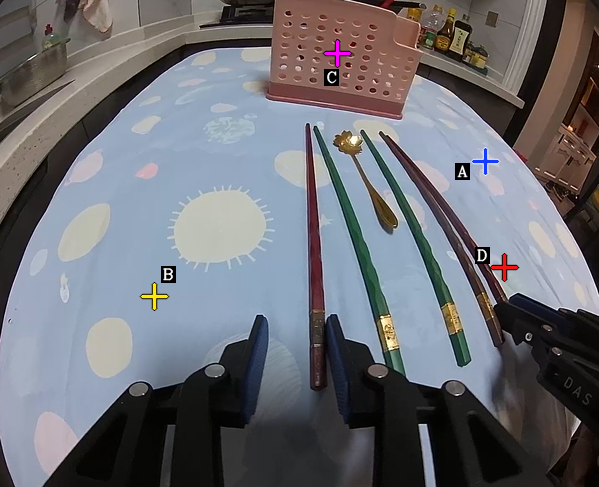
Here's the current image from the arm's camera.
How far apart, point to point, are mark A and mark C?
24.3 centimeters
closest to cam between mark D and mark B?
mark B
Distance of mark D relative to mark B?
25.8 centimeters
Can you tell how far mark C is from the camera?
23.9 centimeters
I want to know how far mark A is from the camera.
28.2 centimeters
